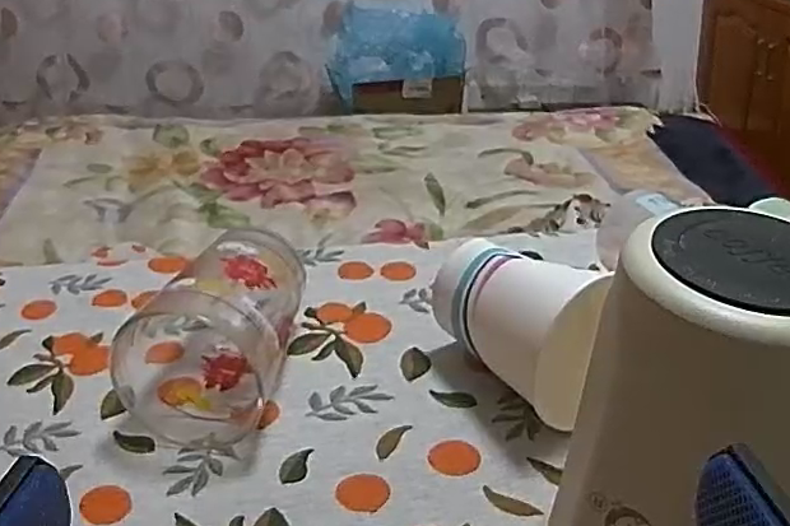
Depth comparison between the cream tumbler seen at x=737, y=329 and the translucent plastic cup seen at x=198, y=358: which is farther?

the translucent plastic cup

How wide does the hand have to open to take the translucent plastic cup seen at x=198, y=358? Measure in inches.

2.4 in

